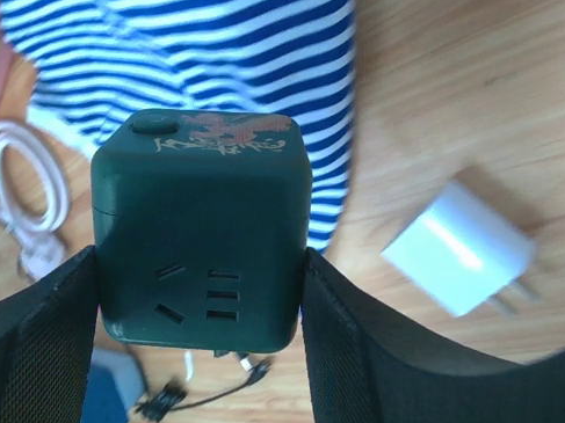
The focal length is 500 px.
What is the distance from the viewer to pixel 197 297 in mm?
130

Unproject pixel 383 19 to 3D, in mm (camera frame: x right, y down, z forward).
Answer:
(42, -81, 212)

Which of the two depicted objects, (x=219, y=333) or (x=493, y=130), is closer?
(x=219, y=333)

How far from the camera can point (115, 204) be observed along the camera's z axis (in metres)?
0.119

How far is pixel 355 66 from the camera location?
8.90 inches

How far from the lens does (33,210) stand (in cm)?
42.6

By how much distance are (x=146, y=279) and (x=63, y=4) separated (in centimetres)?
20.3

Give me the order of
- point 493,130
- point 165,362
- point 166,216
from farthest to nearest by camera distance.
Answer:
point 165,362, point 493,130, point 166,216

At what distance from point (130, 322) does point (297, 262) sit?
1.92 inches

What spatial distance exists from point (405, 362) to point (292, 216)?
2.32 inches

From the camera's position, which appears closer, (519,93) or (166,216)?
(166,216)

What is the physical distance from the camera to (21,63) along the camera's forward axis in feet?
1.142

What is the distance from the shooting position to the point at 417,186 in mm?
238

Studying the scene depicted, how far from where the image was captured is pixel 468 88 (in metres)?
0.209

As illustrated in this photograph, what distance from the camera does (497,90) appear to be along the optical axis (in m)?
0.204

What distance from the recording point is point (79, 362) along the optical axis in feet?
0.368

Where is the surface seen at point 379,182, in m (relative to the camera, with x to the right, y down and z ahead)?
(0.046, -0.014, 0.246)

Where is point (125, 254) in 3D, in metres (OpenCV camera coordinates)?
(-0.040, 0.011, 0.125)

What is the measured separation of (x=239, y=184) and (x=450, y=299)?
142 millimetres

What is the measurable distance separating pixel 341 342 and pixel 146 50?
0.677 feet

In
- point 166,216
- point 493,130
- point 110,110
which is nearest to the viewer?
point 166,216

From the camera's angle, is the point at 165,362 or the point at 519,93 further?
the point at 165,362

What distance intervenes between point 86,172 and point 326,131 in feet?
0.711
